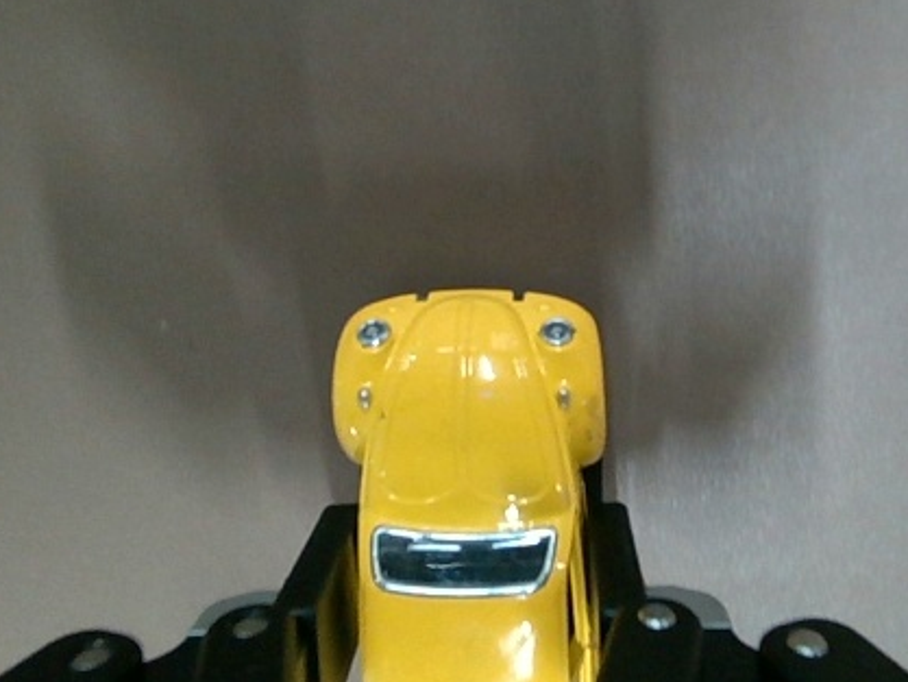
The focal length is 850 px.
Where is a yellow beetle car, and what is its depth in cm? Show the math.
Position in the image: (467, 391)
Opposite edges: (360, 522), (582, 522)
Apparent span = 582 - 360 = 222 px
Actual span ~ 3.3 cm
Depth = focal length * actual span / apparent span = 850 * 3.3 / 222 = 12.6 cm
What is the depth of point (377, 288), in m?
0.15
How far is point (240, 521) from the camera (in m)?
0.16
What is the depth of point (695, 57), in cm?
14.2
